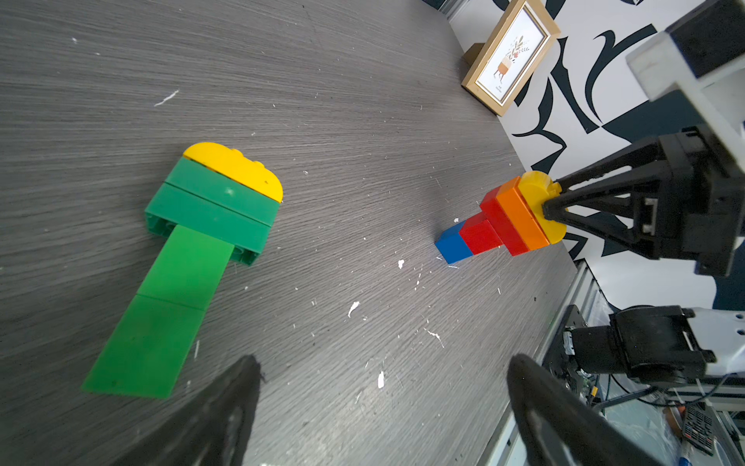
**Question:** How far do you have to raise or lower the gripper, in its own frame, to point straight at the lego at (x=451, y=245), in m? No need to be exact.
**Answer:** The TCP, moving up or down in gripper coordinates to center on the lego at (x=451, y=245), needs to go 0.07 m down.

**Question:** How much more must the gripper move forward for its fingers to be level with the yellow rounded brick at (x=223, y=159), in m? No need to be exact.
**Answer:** I'd say 0.11 m.

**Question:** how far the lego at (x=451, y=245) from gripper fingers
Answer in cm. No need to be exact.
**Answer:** About 24 cm straight-line.

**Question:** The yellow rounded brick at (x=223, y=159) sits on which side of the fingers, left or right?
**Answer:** Left, that's it.

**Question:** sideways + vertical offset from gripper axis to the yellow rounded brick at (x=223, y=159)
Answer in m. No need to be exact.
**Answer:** Move the gripper 0.10 m left and 0.05 m up.

